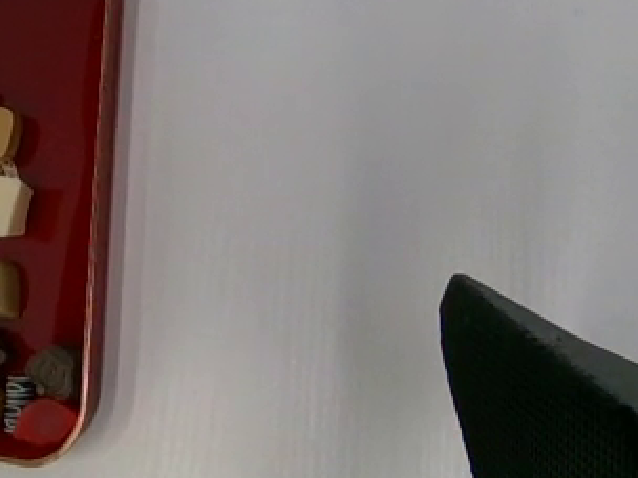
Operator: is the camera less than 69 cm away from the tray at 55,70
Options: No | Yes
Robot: Yes
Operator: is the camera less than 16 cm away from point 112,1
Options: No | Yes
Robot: No
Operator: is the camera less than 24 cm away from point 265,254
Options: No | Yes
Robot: No
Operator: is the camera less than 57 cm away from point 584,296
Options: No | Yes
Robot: Yes
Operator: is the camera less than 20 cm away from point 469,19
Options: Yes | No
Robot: No
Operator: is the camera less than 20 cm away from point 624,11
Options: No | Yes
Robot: No
